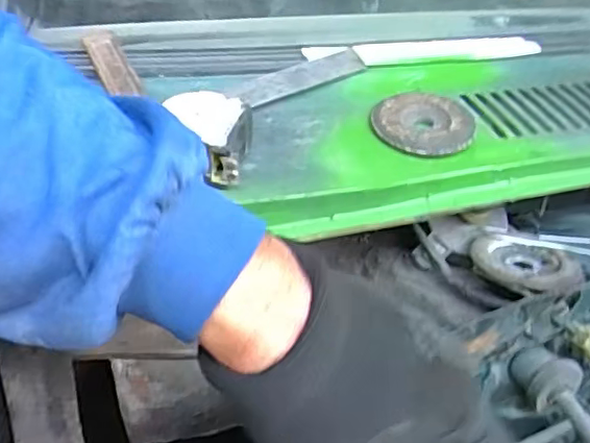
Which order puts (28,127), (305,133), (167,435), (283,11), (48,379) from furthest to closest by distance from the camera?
(283,11), (305,133), (167,435), (48,379), (28,127)

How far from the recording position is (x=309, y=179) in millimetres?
452

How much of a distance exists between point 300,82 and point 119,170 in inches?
12.86

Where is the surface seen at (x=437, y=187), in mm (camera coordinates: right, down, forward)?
(109, -26, 479)

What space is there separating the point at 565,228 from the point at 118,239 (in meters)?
0.484

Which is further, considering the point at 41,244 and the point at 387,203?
the point at 387,203

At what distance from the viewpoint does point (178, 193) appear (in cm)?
22.2

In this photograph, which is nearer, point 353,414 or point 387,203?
point 353,414

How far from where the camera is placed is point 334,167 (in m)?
0.465

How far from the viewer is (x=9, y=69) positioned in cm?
21.8

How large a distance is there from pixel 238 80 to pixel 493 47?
0.810 feet

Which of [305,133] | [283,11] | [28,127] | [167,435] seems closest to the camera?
[28,127]

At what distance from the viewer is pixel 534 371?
1.581ft

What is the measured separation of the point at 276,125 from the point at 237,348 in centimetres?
29.8

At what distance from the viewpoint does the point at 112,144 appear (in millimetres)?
228

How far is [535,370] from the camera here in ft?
1.581

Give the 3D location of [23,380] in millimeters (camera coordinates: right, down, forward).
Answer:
(-151, 89, 347)

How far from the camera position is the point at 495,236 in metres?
0.545

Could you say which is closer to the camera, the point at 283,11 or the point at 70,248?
the point at 70,248

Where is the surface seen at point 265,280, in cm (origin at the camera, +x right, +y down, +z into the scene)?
(-1.1, 2.2, 23.3)

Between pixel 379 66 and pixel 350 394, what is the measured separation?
38.5 cm

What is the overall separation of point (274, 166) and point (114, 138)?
0.784 feet

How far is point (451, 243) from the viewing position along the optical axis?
1.812 feet
